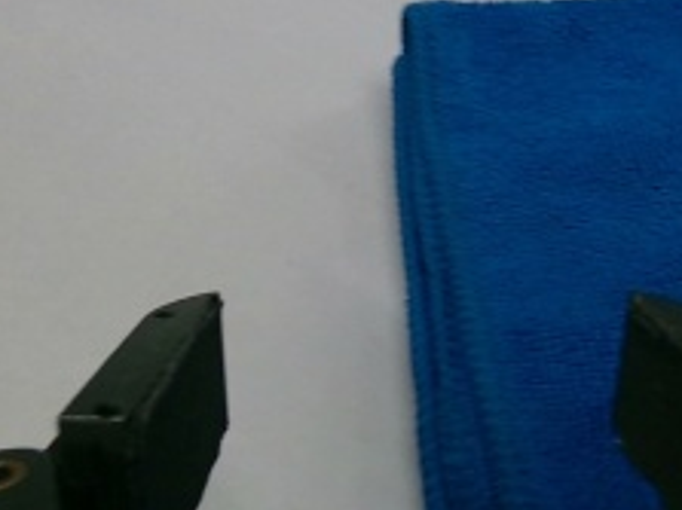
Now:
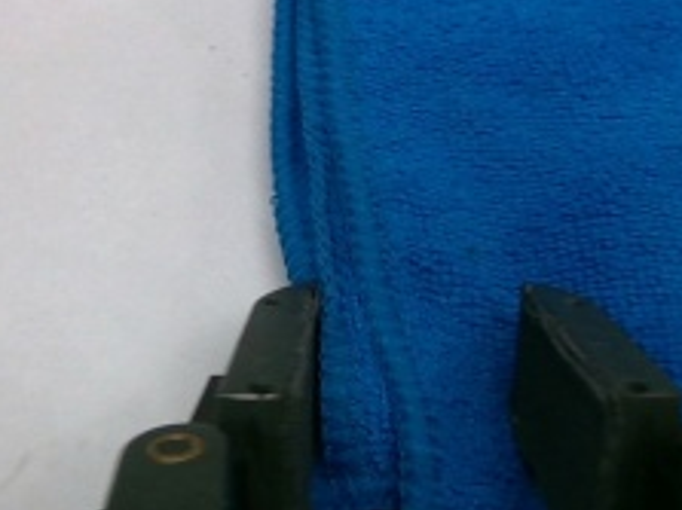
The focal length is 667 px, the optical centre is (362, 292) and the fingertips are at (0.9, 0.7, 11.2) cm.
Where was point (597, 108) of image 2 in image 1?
[669, 196]
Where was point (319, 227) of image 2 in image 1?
[439, 332]
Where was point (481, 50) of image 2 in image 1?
[563, 157]
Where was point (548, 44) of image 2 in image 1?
[621, 144]
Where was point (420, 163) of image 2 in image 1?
[520, 259]
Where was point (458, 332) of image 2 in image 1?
[558, 392]
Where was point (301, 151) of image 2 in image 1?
[424, 267]
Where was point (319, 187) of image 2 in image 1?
[438, 299]
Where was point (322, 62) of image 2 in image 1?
[433, 193]
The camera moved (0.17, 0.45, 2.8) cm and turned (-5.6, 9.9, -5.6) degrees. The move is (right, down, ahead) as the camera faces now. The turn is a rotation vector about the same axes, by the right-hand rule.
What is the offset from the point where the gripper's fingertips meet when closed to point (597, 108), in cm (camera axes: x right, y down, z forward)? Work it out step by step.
Same point in image 1: (669, 196)
Lens distortion: small
Without the rotation = (669, 196) rotated by (5.6, -9.9, 5.6) degrees = (553, 160)
Disparity in y = 160 - 108 = 52 px
Pixels from centre = 160 - 292 = -132 px
Depth = (focal length · move down - pixels from centre · move ahead) / disparity = (667 · 0.45 - (-132) · 2.8) / 52 = (300.15 - (-369.6)) / 52 = 669.75 / 52 = 12.9 cm
Right of the camera = (x - centre x) · depth / focal length = (597 - 362) · 12.9 / 667 = 4.5 cm
Down from the camera = (y - centre y) · depth / focal length = (108 - 292) · 12.9 / 667 = -3.6 cm
Offset = (right, down, depth) - fingertips = (4.5, -3.6, 12.9) - (0.9, 0.7, 11.2) = (3.6, -4.3, 1.7) cm
Between the fingers? no
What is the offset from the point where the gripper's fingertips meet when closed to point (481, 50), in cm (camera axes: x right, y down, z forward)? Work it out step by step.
Same point in image 1: (563, 157)
Lens distortion: small
Without the rotation = (563, 157) rotated by (5.6, -9.9, 5.6) degrees = (461, 109)
Disparity in y = 109 - 50 = 59 px
Pixels from centre = 109 - 292 = -183 px
Depth = (focal length · move down - pixels from centre · move ahead) / disparity = (667 · 0.45 - (-183) · 2.8) / 59 = (300.15 - (-512.4)) / 59 = 812.55 / 59 = 13.8 cm
Right of the camera = (x - centre x) · depth / focal length = (481 - 362) · 13.8 / 667 = 2.5 cm
Down from the camera = (y - centre y) · depth / focal length = (50 - 292) · 13.8 / 667 = -5.0 cm
Offset = (right, down, depth) - fingertips = (2.5, -5.0, 13.8) - (0.9, 0.7, 11.2) = (1.6, -5.7, 2.6) cm
Between the fingers? no
